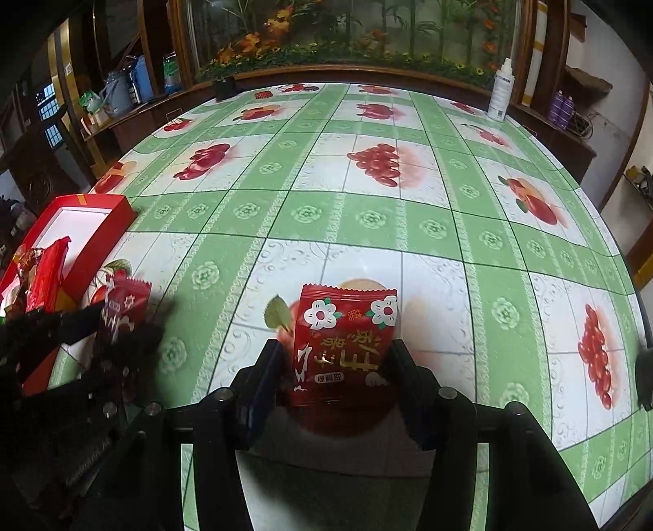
Estimate the camera's range to the surface at (443,174). (in millimeters) Format: JSON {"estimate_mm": 225}
How far are the surface at (227,250) and the surface at (183,140) from each other, in millimeters? Format: JSON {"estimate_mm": 308}
I need to know which of the surface at (473,392) and the surface at (227,250) is farther from the camera. Format: JSON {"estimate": "surface at (227,250)"}
Given the surface at (183,140) and the surface at (277,411), return the one closer to the camera. Format: JSON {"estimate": "surface at (277,411)"}
Under 300 millimeters from the camera, the surface at (186,276)? Format: JSON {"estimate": true}
Depth to the surface at (199,312), please. (in millimeters) Format: JSON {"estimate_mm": 137}
